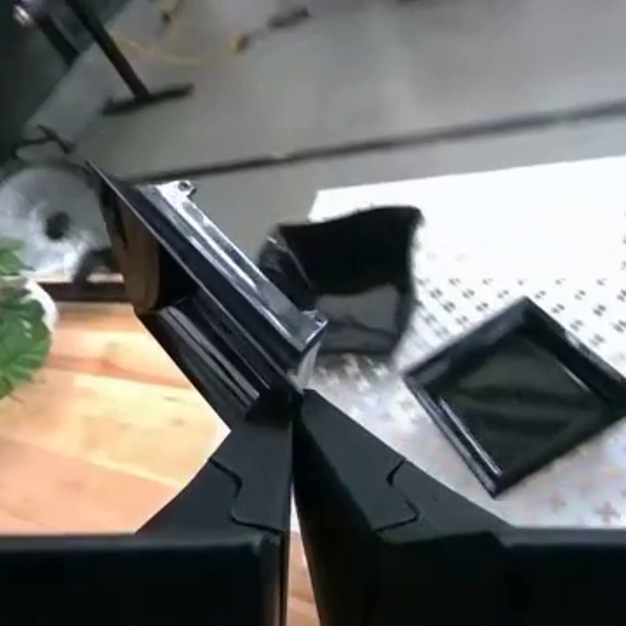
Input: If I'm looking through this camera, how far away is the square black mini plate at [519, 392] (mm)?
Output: The camera is 222 mm from the square black mini plate at [519, 392].
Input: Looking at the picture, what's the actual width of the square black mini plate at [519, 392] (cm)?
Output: That'd be about 6.2 cm.
